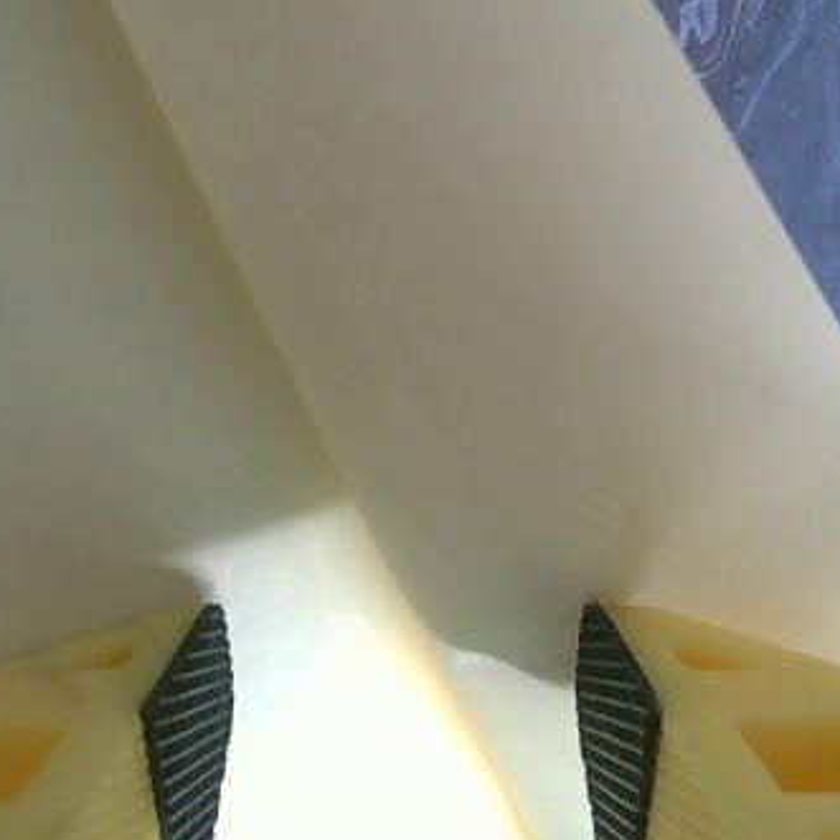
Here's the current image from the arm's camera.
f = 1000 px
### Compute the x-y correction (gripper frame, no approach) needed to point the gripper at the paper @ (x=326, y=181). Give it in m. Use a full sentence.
The sideways and vertical offset from the gripper's axis to the paper @ (x=326, y=181) is 0.007 metres left and 0.044 metres up.

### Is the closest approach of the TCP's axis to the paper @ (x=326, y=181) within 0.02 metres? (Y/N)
N

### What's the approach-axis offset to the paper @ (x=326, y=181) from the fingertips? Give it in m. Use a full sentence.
The axial distance from the jaws to the paper @ (x=326, y=181) is 0.009 metres.

